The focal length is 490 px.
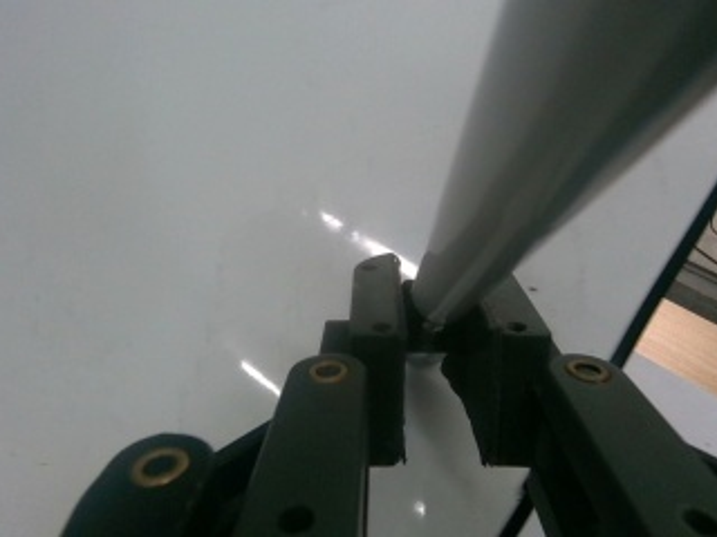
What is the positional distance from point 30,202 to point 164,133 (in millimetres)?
59

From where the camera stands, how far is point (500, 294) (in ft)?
0.28

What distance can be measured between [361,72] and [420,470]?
11.3cm

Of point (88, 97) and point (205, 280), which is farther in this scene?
point (88, 97)

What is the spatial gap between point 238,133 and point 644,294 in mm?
125

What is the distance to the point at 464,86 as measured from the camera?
0.444 feet

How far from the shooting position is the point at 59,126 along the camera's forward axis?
0.19 meters

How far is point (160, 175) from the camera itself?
0.17m

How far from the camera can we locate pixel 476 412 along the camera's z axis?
3.20 inches

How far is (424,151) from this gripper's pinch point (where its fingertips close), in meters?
0.04

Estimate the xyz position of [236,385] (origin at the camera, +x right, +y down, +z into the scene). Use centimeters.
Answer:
(-3.3, 3.2, 13.3)

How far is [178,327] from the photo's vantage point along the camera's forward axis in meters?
0.14

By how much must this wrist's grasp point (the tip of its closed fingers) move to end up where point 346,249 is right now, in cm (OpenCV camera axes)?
(-1.8, -1.2, 2.2)

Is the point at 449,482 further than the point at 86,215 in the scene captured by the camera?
No

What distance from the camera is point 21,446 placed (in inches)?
6.05

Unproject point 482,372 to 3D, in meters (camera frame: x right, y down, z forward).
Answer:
(0.020, 0.017, 0.079)

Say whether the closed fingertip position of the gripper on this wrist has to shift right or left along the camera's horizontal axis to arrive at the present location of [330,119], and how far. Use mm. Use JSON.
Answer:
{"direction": "left", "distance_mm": 23}

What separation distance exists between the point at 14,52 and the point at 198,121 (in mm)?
111

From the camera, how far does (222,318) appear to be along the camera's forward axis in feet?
0.46

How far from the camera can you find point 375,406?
0.08 m

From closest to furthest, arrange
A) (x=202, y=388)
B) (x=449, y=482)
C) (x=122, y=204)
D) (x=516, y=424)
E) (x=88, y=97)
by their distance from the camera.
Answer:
(x=516, y=424), (x=449, y=482), (x=202, y=388), (x=122, y=204), (x=88, y=97)

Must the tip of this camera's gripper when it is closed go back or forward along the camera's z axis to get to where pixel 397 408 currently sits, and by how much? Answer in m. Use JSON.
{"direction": "back", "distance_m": 0.036}

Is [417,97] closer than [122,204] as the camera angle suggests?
Yes

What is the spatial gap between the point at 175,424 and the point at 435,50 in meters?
0.13

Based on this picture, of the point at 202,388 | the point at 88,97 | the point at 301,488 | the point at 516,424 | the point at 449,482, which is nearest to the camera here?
the point at 301,488

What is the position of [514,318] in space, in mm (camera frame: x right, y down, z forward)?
(26, 8, 78)
